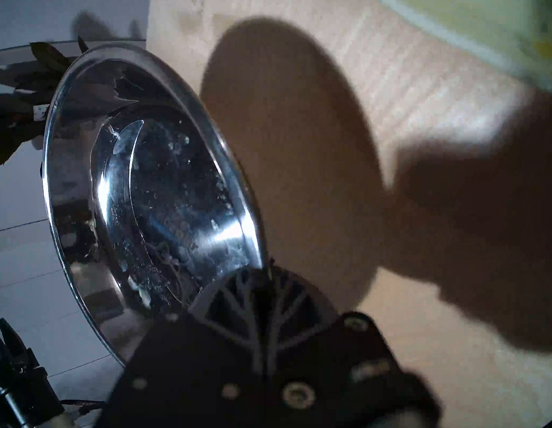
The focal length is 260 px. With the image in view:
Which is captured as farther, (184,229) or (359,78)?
(184,229)

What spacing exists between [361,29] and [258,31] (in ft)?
0.23

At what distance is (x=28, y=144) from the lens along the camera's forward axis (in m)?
1.08

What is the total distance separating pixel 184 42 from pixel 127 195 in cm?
14.9

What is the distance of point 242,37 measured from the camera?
0.15 m

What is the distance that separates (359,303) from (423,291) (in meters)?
0.04

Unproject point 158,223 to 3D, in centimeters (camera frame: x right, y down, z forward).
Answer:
(-8.4, 0.7, 18.1)

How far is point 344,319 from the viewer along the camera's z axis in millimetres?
74

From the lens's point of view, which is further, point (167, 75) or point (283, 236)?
point (283, 236)

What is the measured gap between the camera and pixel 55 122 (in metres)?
0.15

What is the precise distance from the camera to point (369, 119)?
0.339 ft

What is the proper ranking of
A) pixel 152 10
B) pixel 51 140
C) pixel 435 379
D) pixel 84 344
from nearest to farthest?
pixel 435 379, pixel 51 140, pixel 152 10, pixel 84 344

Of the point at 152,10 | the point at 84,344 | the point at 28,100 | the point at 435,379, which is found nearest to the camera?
the point at 435,379

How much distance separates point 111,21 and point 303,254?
152.6cm

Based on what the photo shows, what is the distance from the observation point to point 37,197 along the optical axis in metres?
1.51

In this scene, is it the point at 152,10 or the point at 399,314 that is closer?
the point at 399,314

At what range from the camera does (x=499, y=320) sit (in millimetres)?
83

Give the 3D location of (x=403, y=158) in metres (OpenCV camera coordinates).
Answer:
(0.049, -0.021, 0.098)

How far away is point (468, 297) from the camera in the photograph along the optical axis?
9.1cm

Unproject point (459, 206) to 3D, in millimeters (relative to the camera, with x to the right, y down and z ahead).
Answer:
(64, -2, 86)

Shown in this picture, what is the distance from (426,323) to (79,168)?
246 millimetres

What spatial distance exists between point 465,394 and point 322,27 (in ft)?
0.57

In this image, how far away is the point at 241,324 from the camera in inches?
2.98
